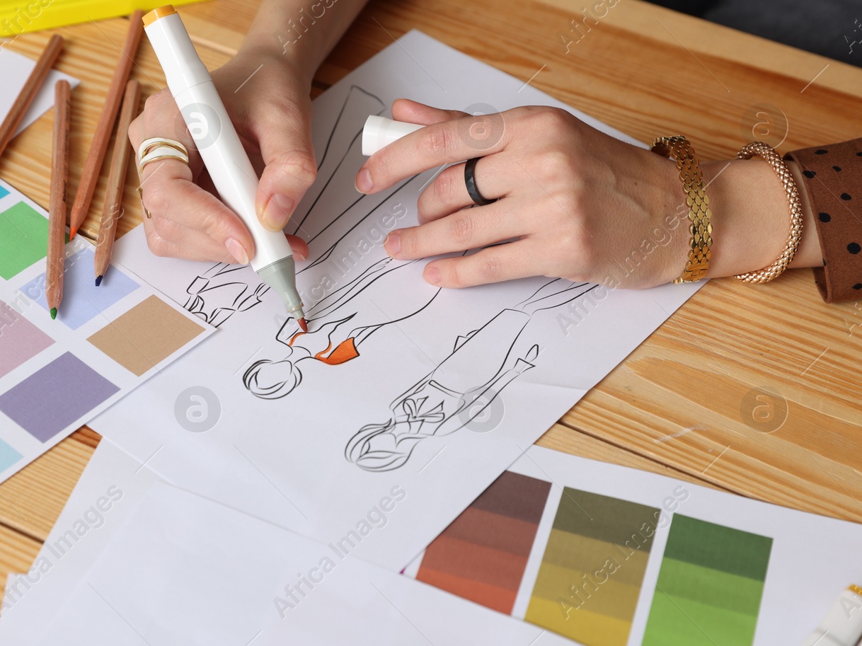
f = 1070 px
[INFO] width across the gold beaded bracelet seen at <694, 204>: 9 millimeters
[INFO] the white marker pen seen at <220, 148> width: 18 millimeters
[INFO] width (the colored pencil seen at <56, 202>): 7 millimeters
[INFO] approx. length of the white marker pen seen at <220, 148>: 144 millimeters
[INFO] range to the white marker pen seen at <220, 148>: 439 millimeters
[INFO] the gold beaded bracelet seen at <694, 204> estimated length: 61 millimeters
